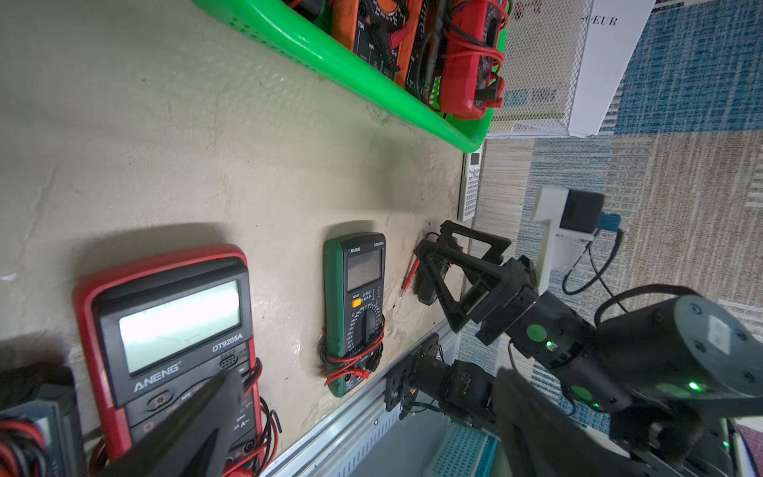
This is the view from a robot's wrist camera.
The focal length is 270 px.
**How far do the arm's fingertips sit from the red multimeter @ (165,330)? I need it in centimetres.**
12.9 cm.

